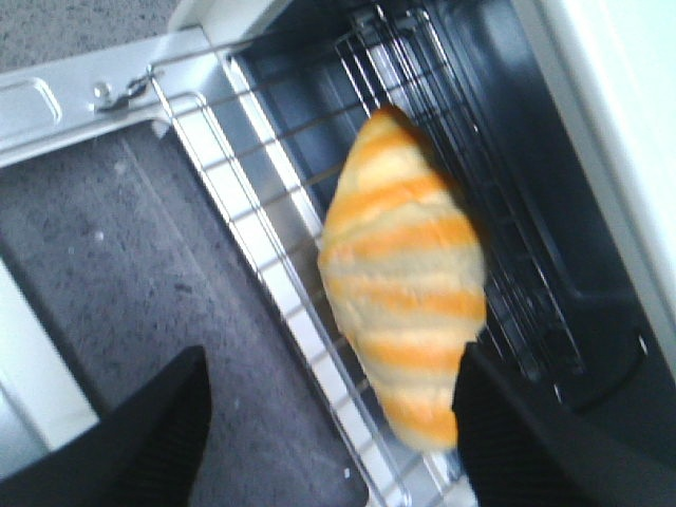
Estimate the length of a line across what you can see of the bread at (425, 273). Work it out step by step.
Physical size: about 6.5 cm
Edge pixels: (332, 307), (481, 254)
Size in pixels = sqrt((481 - 332)^2 + (307 - 254)^2) = 158 px
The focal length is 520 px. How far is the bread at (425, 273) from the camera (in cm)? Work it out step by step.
Depth = focal length * physical size / size in pixels = 520 * 6.5 / 158 = 21.4 cm
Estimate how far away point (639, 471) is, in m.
0.067
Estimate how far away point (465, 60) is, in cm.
35.2
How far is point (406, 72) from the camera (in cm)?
32.6
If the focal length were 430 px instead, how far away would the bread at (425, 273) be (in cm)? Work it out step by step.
Depth = focal length * physical size / size in pixels = 430 * 6.5 / 158 = 17.7 cm
